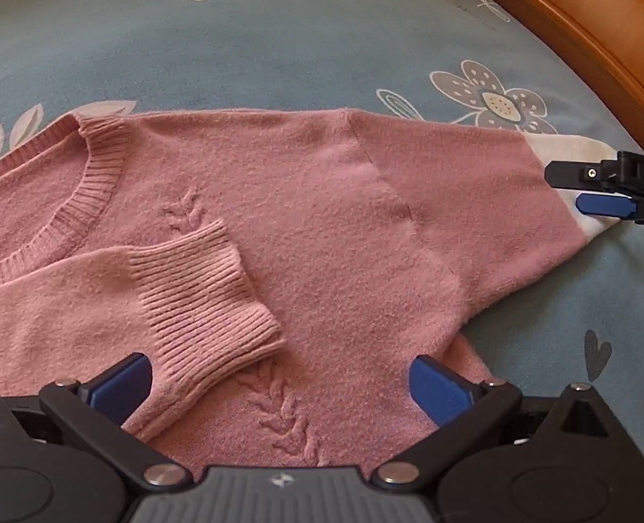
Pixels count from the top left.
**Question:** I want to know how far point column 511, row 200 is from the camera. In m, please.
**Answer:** The camera's distance to point column 511, row 200 comes out to 0.272m.

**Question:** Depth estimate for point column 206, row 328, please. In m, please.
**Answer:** The depth of point column 206, row 328 is 0.169m.

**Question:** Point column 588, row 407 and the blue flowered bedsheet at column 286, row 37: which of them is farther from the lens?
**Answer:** Comparing point column 588, row 407 with the blue flowered bedsheet at column 286, row 37, the object at greater depth is the blue flowered bedsheet at column 286, row 37.

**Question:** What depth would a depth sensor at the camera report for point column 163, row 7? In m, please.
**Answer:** Along the camera's viewing axis, point column 163, row 7 is 0.301m out.

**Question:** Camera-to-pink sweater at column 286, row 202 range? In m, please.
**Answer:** The camera is separated from the pink sweater at column 286, row 202 by 0.211m.

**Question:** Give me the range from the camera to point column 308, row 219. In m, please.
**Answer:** From where the picture was taken, point column 308, row 219 is about 0.207m away.

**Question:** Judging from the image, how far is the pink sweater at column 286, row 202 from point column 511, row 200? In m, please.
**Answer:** Point column 511, row 200 lies at a distance from the pink sweater at column 286, row 202 of about 0.173m.

